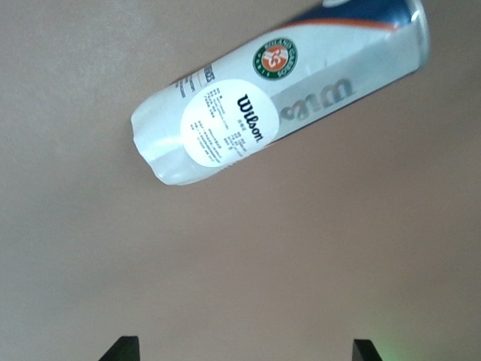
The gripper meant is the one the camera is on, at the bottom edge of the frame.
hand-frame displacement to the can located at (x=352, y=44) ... right: 6.3 cm, up: 17.0 cm, forward: 8.1 cm
